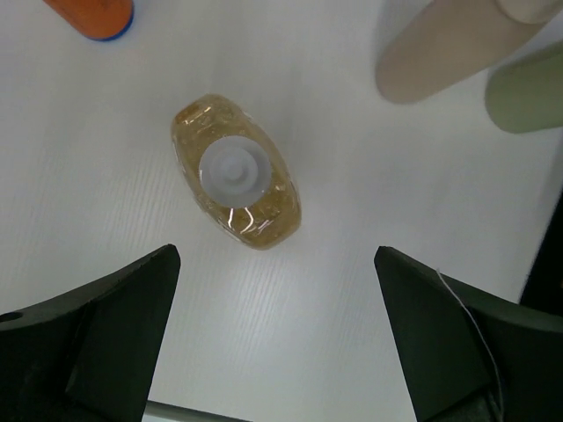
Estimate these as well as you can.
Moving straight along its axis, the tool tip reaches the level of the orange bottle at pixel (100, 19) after 19.4 cm.
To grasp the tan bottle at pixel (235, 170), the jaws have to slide left.
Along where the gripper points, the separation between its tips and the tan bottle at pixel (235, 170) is 1.6 cm.
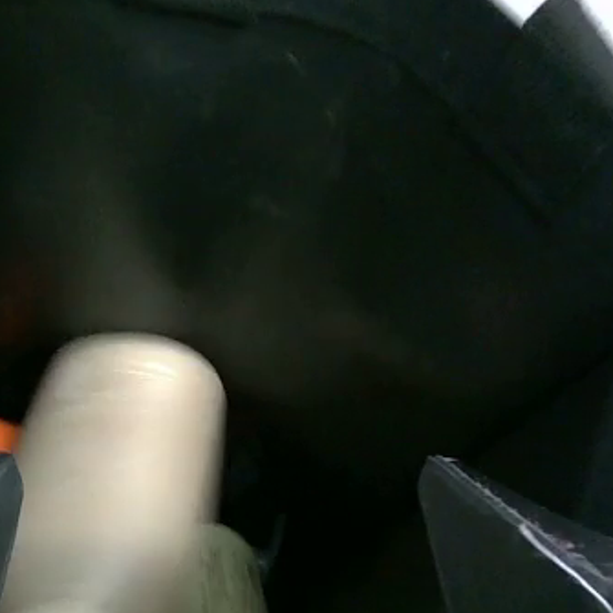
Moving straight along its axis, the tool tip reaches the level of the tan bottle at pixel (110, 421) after 7.6 cm.
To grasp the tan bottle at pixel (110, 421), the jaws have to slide left.
